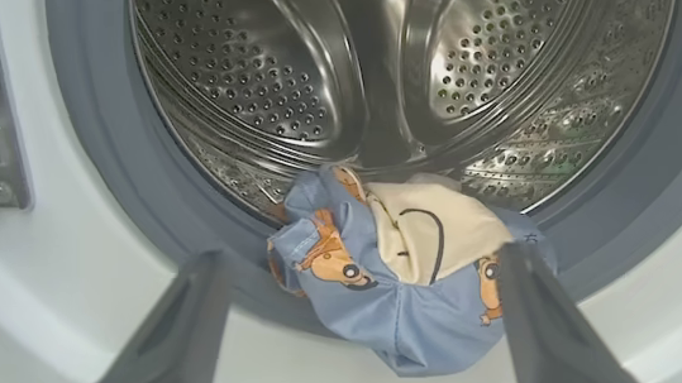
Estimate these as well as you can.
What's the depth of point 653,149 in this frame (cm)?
34.5 centimeters
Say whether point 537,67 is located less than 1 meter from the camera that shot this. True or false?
true
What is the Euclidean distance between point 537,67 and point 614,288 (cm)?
36.8 centimeters
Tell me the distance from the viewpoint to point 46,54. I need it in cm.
26.0 centimeters
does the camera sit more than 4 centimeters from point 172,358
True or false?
true
